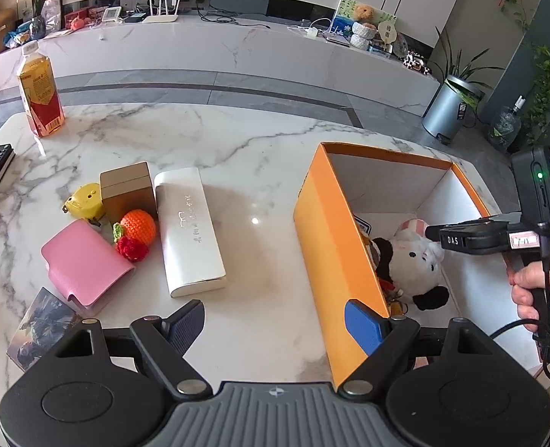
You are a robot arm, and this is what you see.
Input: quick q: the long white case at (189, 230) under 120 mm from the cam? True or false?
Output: False
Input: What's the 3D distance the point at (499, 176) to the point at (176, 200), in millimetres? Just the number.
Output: 2159
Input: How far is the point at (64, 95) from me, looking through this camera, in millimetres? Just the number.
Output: 1136
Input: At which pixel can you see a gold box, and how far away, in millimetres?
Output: (127, 190), 262 mm
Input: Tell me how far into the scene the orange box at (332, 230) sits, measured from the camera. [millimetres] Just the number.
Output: 247
